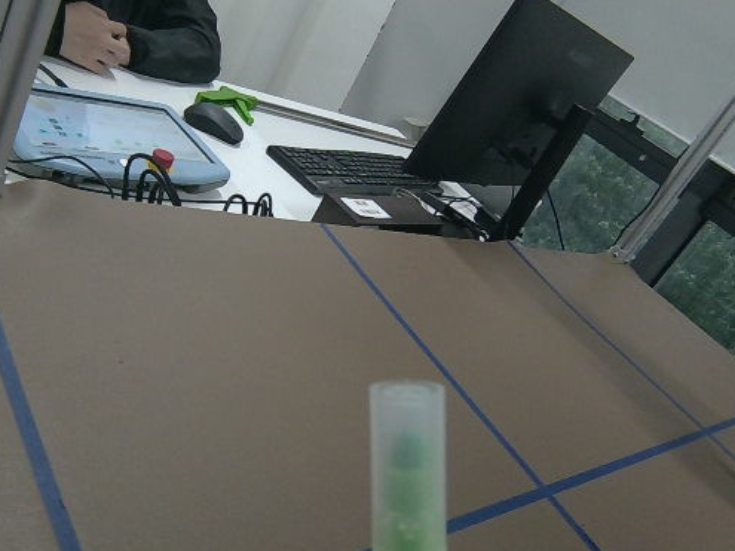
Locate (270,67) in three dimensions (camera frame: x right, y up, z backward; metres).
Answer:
(-0.381, 0.822, -2.690)

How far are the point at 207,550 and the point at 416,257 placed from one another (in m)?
0.551

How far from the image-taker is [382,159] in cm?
148.8

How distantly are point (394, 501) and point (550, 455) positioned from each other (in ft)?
1.837

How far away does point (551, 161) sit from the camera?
1193 mm

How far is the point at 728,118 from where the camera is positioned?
1.245m

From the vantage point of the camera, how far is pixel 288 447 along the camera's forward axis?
1.625 feet

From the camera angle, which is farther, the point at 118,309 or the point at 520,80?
the point at 520,80

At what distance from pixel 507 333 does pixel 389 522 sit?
2.342 feet

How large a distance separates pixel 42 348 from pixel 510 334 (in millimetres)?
546

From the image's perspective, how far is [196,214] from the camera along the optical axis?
702 mm

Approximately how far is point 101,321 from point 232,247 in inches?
7.88

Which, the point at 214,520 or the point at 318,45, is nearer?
the point at 214,520

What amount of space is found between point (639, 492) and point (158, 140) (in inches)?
29.88

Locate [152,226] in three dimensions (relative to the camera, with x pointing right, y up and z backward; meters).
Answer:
(-0.202, 0.046, -0.642)

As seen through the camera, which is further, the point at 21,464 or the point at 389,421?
the point at 21,464

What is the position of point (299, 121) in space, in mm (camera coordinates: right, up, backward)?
(-149, 337, -1491)

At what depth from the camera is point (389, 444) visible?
14.6 cm

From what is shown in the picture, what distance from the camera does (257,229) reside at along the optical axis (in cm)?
74.0

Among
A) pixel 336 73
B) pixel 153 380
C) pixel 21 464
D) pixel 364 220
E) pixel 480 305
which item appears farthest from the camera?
pixel 336 73

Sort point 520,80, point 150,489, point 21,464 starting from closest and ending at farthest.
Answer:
point 21,464
point 150,489
point 520,80

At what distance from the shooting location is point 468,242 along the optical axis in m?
1.042

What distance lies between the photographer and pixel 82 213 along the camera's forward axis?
604 mm
